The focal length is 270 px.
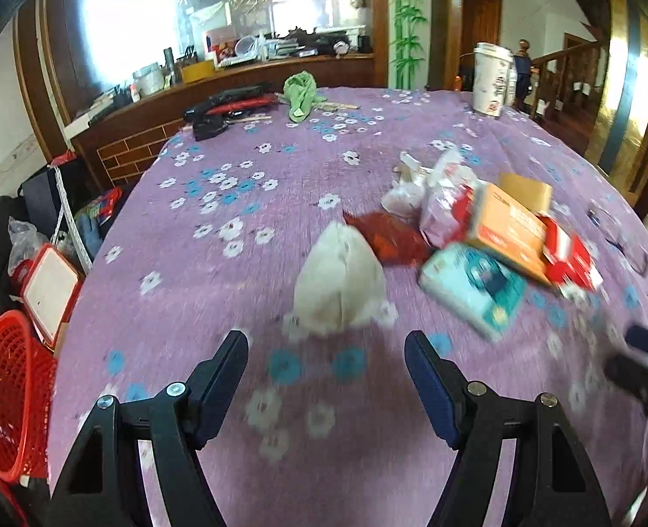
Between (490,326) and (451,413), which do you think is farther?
(490,326)

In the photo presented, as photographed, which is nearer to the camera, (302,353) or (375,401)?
(375,401)

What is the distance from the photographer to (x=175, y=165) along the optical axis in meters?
0.355

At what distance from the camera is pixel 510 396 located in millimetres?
128

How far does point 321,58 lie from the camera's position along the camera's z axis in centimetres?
60.0

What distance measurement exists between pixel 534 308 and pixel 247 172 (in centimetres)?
34.4

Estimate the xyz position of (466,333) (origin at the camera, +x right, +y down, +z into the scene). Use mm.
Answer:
(99, 49, 163)

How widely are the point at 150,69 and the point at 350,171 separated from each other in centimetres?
87.3

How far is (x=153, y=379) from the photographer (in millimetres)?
150

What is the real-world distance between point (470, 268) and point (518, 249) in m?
0.043

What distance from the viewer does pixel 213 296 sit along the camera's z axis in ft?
0.644

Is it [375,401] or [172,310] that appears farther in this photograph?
[172,310]

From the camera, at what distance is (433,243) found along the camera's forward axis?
0.189 metres

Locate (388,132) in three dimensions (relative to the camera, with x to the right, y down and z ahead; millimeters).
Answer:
(102, -209, 382)

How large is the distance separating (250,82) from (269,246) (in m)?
0.671

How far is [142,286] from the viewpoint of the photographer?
0.205 meters

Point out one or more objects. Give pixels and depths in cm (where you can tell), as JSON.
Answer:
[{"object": "red mesh basket", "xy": [11, 392]}, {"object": "crumpled whitish paper wad", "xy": [339, 279], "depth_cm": 14.6}, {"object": "green cloth", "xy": [302, 92], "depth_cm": 44.5}]

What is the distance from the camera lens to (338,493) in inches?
4.16
